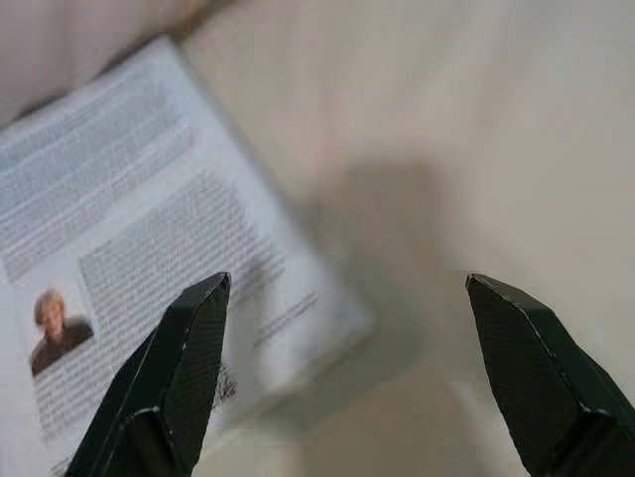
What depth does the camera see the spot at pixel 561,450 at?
Its depth is about 70 millimeters.
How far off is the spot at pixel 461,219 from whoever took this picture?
158 millimeters from the camera.
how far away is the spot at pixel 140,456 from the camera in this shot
The camera is 66 millimeters from the spot at pixel 140,456.
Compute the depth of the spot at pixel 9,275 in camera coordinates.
It's 185 millimeters away.
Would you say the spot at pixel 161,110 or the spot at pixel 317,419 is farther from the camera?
The spot at pixel 161,110 is further away.
